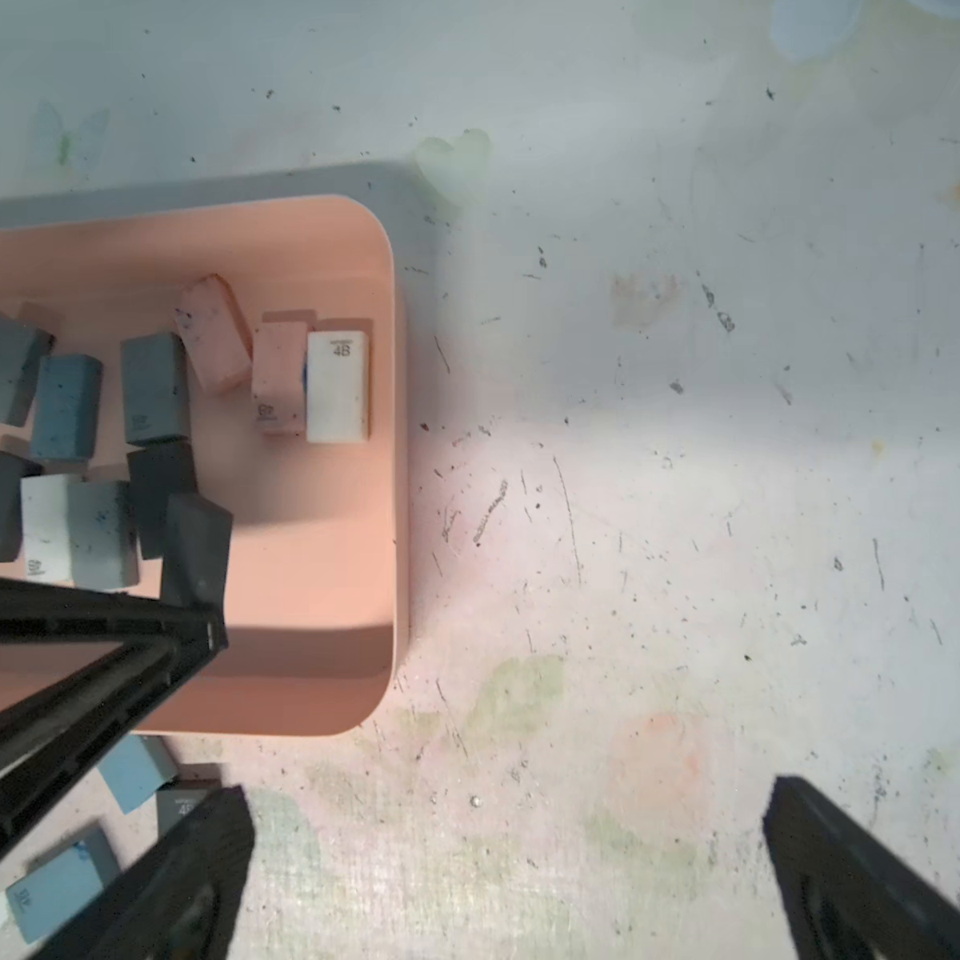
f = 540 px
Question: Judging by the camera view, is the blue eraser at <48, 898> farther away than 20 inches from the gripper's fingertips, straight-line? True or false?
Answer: False

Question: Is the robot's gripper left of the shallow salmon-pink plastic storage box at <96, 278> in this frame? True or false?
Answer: False

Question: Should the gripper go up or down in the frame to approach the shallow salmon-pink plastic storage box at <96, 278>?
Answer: Up

